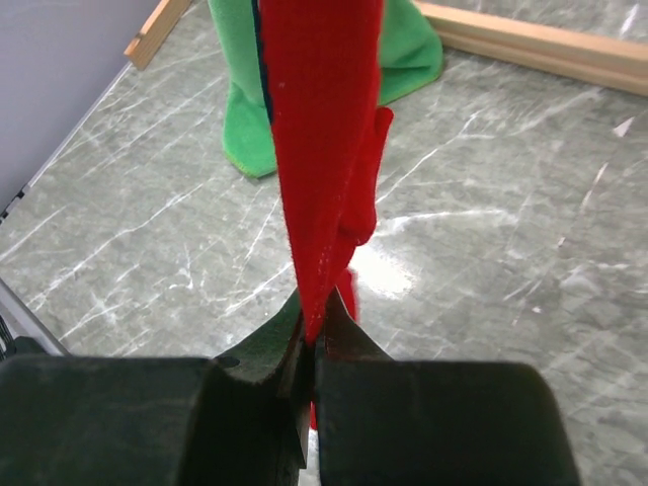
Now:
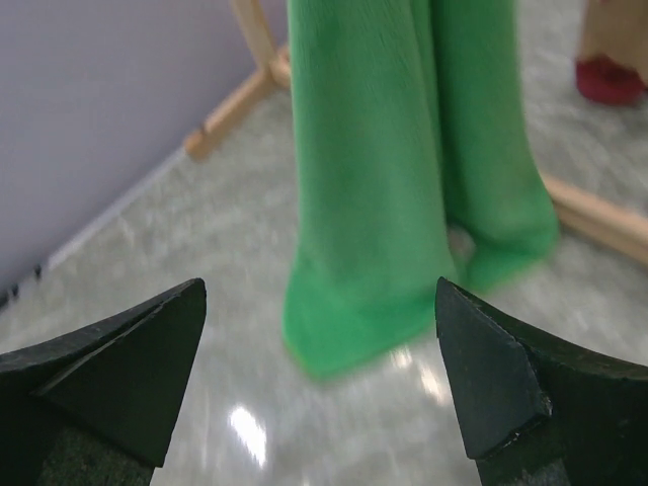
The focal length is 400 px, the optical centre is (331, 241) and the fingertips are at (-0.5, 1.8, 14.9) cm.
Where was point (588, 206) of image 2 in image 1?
[464, 18]
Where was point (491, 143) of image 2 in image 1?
out of view
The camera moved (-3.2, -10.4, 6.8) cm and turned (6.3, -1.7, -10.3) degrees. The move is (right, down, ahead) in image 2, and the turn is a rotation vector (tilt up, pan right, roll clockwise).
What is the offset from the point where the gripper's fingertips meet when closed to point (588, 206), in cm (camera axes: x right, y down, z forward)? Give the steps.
Same point in image 1: (464, 18)
Lens distortion: small
Corrected for the turn = (464, 18) rotated by (-6.3, 1.7, 10.3) degrees = (503, 97)
Shift in y = 97 − 206 = -109 px
Pixels from centre = 97 − 241 = -144 px
Depth = (focal length × move down − pixels from centre × move ahead) ÷ shift = (400 × (-10.4) − (-144) × 6.8) ÷ (-109) = (-4160 − (-979.2)) ÷ (-109) = -3180.8 ÷ (-109) = 29.2 cm
Right of the camera ≈ 19.0 cm
Down from the camera ≈ -2.6 cm
Offset = (right, down, depth) − fingertips = (19.0, -2.6, 29.2) − (-0.5, 1.8, 14.9) = (19.5, -4.4, 14.3) cm
Is that point where the fingertips would close? no
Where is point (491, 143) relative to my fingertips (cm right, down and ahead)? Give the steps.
Same point in image 1: out of view, so can't triangulate
Depth by eye ≈ 24.3 cm
Right of the camera = (x − centre x) × depth ÷ focal length = (491 − 331) × 24.3 ÷ 400 = 9.7 cm
Down from the camera = (y − centre y) × depth ÷ focal length = (143 − 241) × 24.3 ÷ 400 = -6.0 cm
Offset = (right, down, depth) − fingertips = (9.7, -6.0, 24.3) − (-0.5, 1.8, 14.9) = (10.2, -7.8, 9.4) cm
Is that point where the fingertips would close? no
